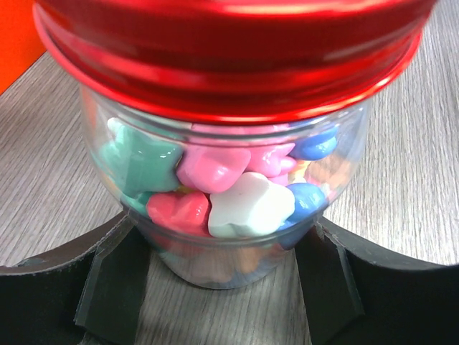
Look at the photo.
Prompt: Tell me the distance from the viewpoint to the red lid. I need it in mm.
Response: 46mm

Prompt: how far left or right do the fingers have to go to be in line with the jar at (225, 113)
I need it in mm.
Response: Right 2mm

